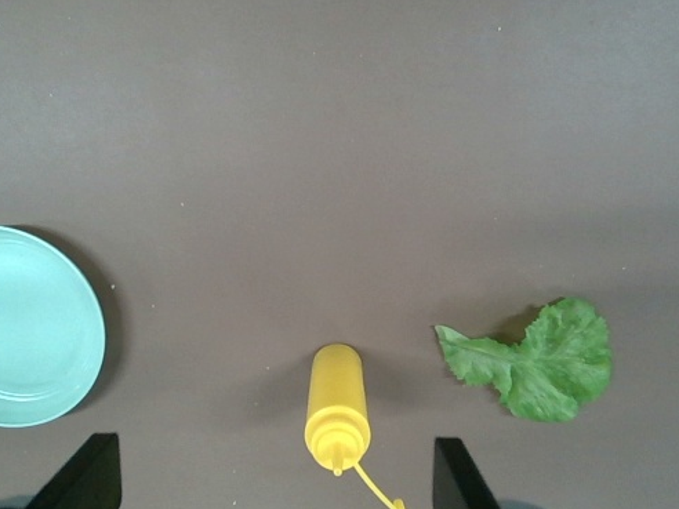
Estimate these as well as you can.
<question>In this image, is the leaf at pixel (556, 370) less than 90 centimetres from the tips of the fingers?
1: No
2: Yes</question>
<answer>2: Yes</answer>
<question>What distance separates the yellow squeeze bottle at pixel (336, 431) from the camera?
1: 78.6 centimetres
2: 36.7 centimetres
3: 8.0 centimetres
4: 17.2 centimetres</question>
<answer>2: 36.7 centimetres</answer>
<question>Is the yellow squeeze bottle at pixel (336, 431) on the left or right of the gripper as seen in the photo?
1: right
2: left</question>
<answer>1: right</answer>
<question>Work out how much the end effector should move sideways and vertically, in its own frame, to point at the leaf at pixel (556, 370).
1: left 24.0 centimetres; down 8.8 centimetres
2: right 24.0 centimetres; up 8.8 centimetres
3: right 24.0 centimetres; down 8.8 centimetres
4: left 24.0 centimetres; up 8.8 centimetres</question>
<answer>3: right 24.0 centimetres; down 8.8 centimetres</answer>
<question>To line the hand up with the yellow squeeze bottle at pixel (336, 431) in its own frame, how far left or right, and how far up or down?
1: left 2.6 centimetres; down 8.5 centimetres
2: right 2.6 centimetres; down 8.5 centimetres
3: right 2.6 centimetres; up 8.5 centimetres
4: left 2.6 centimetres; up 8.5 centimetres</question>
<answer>2: right 2.6 centimetres; down 8.5 centimetres</answer>
